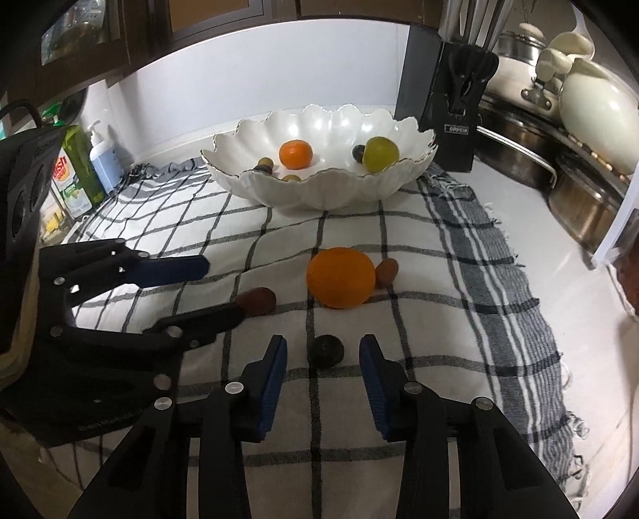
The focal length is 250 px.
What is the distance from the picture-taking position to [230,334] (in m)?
0.165

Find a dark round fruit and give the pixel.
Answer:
(328,351)

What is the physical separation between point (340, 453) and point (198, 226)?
0.263 metres

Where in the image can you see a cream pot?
[594, 100]

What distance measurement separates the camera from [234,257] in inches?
8.53

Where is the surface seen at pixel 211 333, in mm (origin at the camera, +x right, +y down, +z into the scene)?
(-57, 30, 114)

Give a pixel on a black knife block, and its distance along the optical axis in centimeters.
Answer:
(451, 111), 24.9 centimeters

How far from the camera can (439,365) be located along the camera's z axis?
0.459 feet

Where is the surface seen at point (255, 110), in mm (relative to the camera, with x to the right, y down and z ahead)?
(-130, -314, 380)

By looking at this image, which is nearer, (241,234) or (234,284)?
(234,284)

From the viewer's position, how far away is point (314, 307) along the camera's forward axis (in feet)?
0.575

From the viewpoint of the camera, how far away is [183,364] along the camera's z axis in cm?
14.9

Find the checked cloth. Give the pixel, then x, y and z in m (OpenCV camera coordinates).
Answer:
[459,303], at (0.105, 0.022, 0.168)

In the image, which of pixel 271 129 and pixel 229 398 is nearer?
pixel 229 398

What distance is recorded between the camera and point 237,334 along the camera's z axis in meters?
0.165

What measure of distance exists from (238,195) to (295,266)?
0.344ft

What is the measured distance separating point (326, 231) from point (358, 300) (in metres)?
0.094

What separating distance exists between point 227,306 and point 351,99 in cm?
44.9

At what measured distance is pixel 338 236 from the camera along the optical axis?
0.732 feet

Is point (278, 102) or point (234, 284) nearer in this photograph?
point (234, 284)

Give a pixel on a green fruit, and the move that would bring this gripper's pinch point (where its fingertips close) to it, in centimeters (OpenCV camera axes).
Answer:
(382, 154), offset (6.8, -17.8, 12.9)

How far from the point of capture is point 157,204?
312mm

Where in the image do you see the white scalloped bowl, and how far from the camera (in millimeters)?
(319, 201), 207 millimeters
